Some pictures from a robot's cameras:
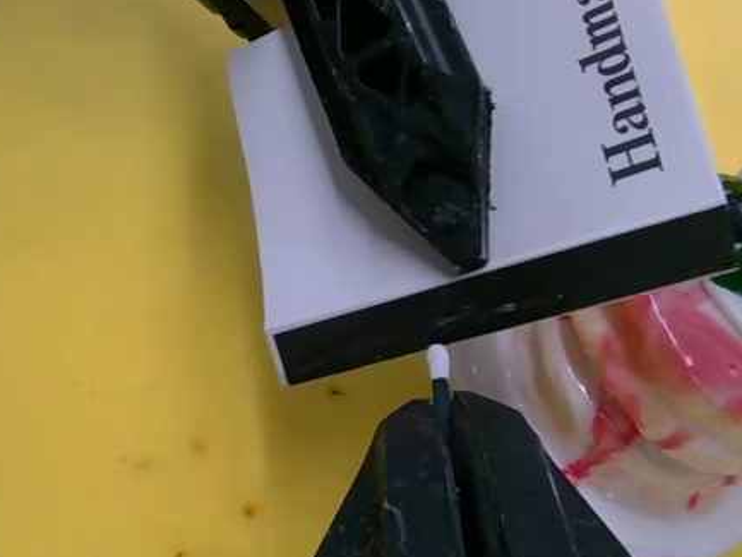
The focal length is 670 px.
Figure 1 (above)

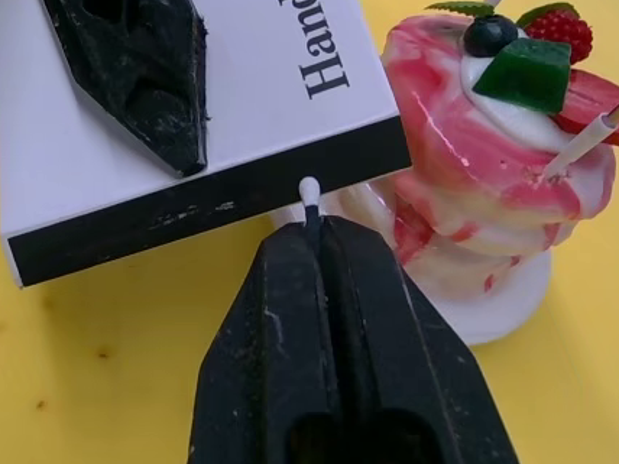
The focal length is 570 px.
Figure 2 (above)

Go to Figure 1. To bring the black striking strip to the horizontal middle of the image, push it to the left.
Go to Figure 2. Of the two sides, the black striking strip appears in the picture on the left.
